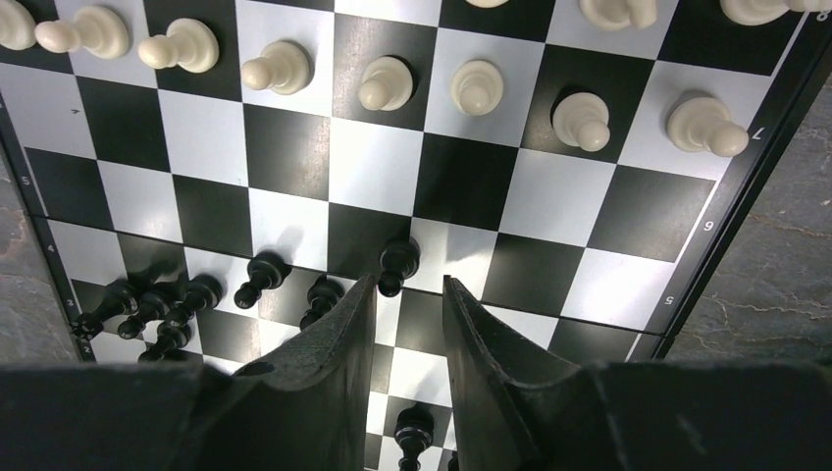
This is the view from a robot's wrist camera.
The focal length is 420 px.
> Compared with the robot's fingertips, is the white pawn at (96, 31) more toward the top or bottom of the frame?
The white pawn at (96, 31) is closer to the top edge than the robot's fingertips.
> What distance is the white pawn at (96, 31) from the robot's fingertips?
Measured from the fingertips, the white pawn at (96, 31) is 13.0 centimeters away.
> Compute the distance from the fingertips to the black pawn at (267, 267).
The gap from the gripper tips to the black pawn at (267, 267) is around 6.1 centimeters.
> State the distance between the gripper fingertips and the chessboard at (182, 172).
The Euclidean distance from the gripper fingertips to the chessboard is 9.7 centimeters.
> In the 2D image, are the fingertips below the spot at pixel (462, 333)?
No.
